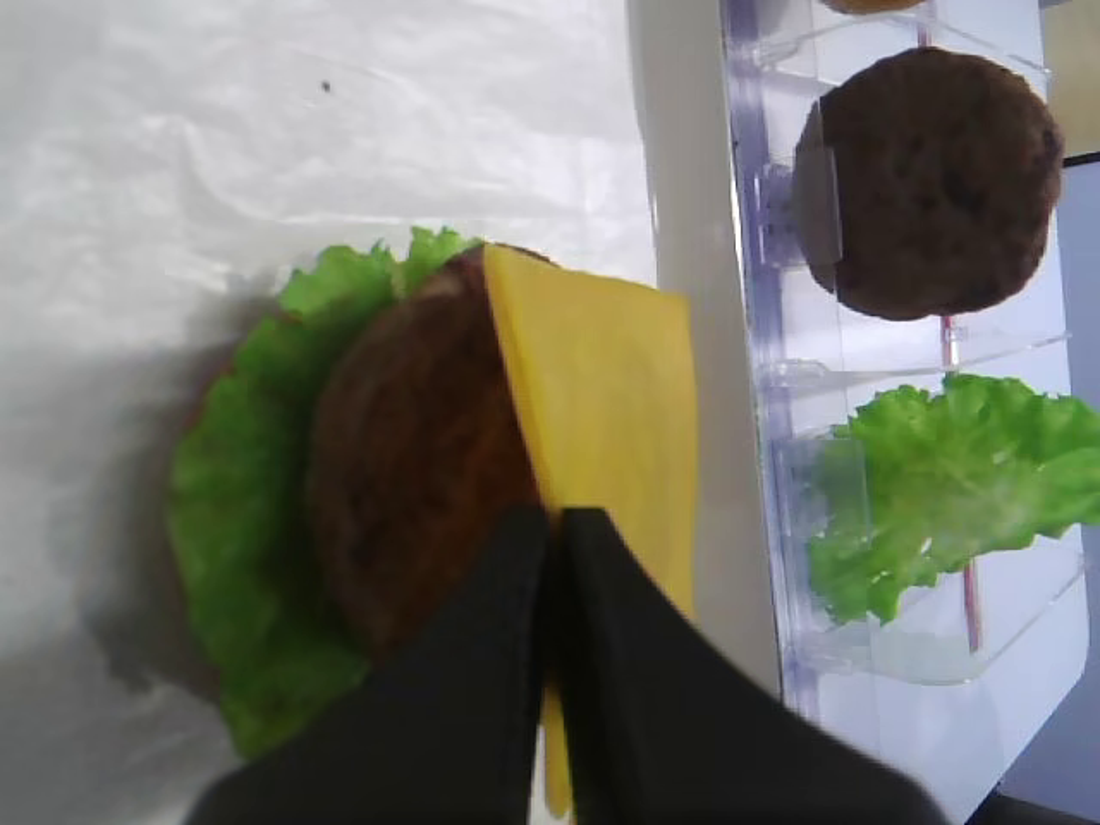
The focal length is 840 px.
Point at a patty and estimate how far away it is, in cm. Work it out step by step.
Pixel: (946, 145)
Edges: (914, 319), (939, 50)
Apparent size = sqrt((939 - 914)^2 + (319 - 50)^2) = 270 px
Real size: about 8.7 cm
Depth = focal length * real size / apparent size = 840 * 8.7 / 270 = 27.1 cm
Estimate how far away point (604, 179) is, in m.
0.247
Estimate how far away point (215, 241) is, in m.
0.170
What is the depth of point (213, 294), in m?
0.169
